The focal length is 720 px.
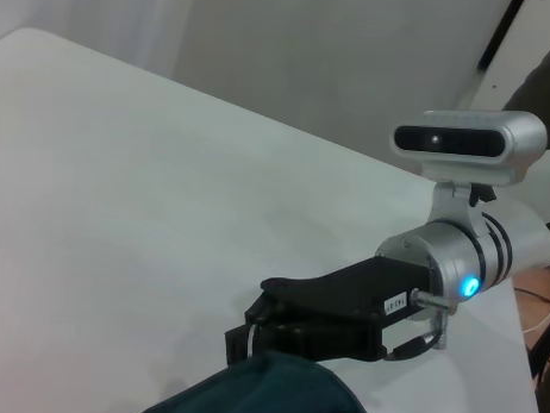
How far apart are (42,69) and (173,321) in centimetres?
36.0

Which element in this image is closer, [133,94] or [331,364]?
[331,364]

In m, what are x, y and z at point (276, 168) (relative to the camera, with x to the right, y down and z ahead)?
(0.002, -0.041, 0.768)

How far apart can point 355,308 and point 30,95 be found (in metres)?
0.448

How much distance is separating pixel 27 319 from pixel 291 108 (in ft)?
4.192

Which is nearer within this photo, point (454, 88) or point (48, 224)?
point (48, 224)

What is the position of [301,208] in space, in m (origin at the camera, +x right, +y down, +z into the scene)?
(0.027, 0.002, 0.722)

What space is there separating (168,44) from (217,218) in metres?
0.976

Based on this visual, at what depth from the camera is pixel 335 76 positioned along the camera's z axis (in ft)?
5.478

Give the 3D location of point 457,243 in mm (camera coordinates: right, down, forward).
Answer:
(116, 23, 461)

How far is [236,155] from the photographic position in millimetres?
762

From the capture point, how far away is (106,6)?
3.459ft

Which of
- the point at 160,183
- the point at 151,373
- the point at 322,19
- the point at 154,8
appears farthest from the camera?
the point at 322,19

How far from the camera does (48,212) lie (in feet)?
1.921

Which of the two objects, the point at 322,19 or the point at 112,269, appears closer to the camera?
the point at 112,269

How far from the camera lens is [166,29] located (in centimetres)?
147.0

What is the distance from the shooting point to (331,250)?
68.0cm

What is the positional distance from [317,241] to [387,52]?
3.464ft

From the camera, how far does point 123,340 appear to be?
505 millimetres

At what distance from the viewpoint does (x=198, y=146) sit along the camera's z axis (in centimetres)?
74.9

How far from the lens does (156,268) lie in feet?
1.889

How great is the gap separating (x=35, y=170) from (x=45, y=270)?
123mm

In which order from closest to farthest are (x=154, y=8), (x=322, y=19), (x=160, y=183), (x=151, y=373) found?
(x=151, y=373) < (x=160, y=183) < (x=154, y=8) < (x=322, y=19)
